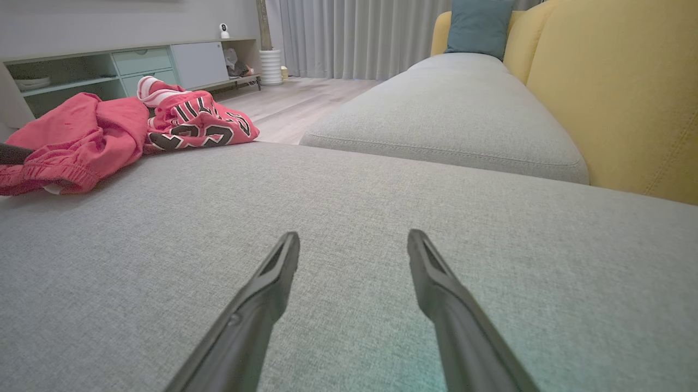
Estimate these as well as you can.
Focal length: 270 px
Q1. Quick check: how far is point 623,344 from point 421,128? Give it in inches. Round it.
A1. Approx. 18 in.

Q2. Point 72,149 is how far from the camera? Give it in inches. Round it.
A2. Approx. 10 in.

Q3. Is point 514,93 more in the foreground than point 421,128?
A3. No.

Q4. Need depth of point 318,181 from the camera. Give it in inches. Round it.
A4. Approx. 10 in.

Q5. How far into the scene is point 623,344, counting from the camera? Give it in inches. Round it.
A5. Approx. 5 in.

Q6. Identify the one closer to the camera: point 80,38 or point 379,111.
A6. Point 379,111.

